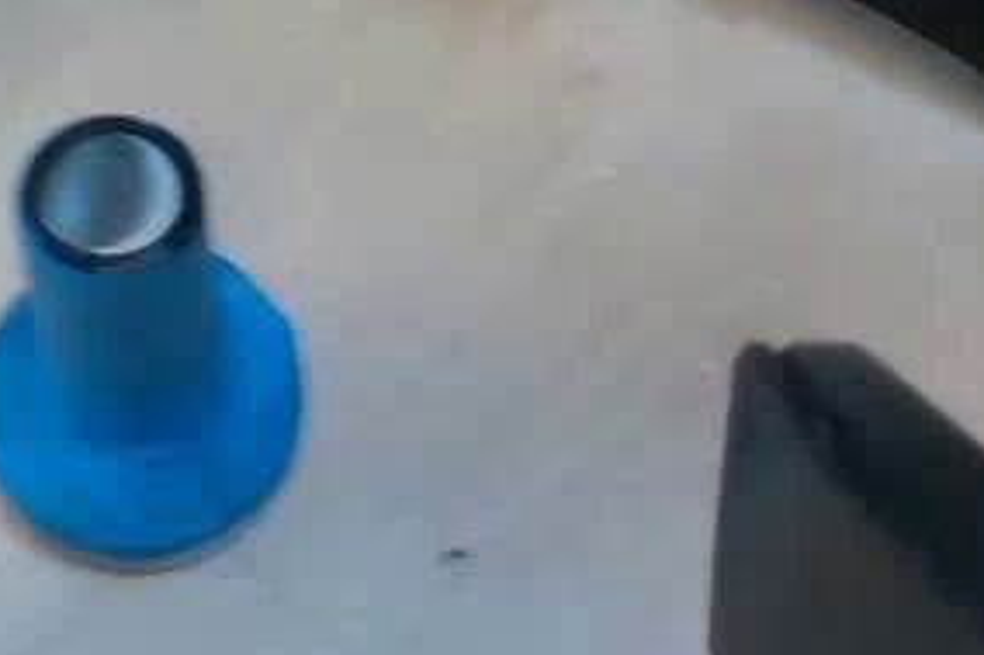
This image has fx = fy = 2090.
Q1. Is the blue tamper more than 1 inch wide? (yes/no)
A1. Yes.

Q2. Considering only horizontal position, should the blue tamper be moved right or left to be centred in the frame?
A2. Right.

